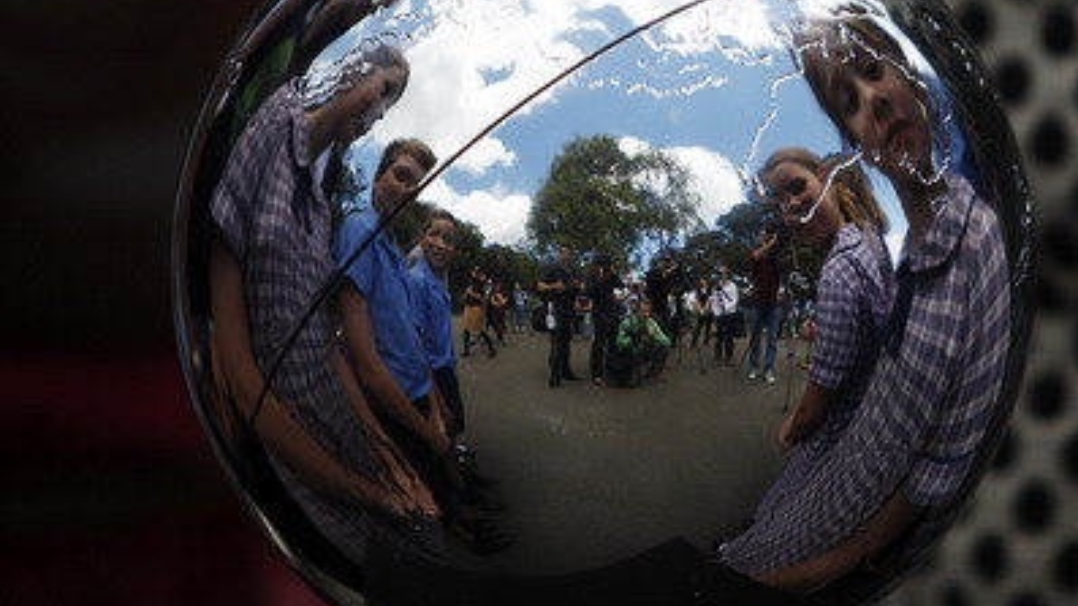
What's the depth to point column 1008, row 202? Close to 95.8cm.
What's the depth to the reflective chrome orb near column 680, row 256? Close to 87.1cm.
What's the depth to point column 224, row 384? Close to 94.2cm.
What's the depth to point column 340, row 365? Close to 89.0cm.
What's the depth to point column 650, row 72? Close to 87.5cm.
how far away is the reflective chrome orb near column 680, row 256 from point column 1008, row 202 About 15.4cm, straight-line.
